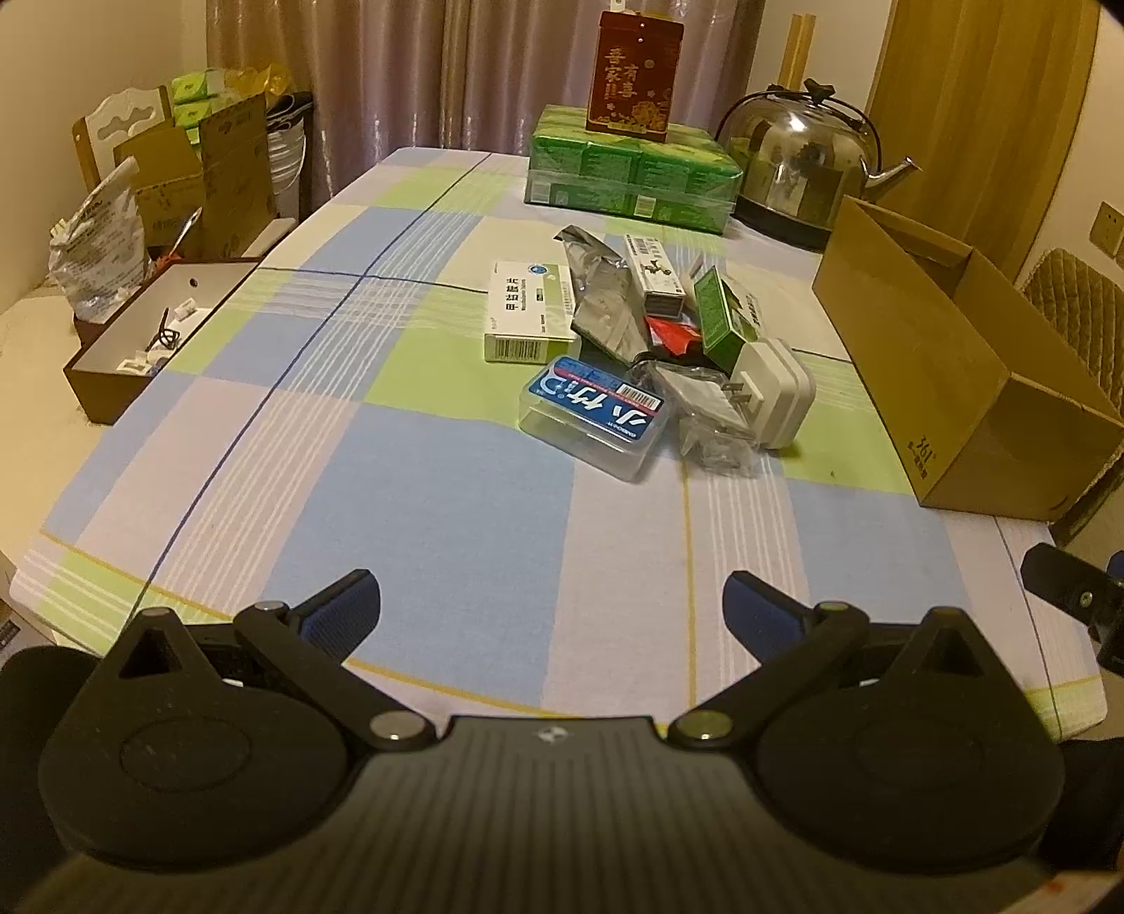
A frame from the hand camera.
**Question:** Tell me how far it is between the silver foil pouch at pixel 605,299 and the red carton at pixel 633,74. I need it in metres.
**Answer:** 0.39 m

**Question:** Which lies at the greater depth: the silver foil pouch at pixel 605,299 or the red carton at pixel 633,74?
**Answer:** the red carton

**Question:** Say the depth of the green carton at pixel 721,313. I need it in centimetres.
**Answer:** 39 cm

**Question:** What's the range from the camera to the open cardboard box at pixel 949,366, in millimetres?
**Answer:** 304 mm

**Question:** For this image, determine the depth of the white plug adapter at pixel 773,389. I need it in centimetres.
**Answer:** 32 cm

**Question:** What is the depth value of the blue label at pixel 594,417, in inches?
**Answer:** 12 in

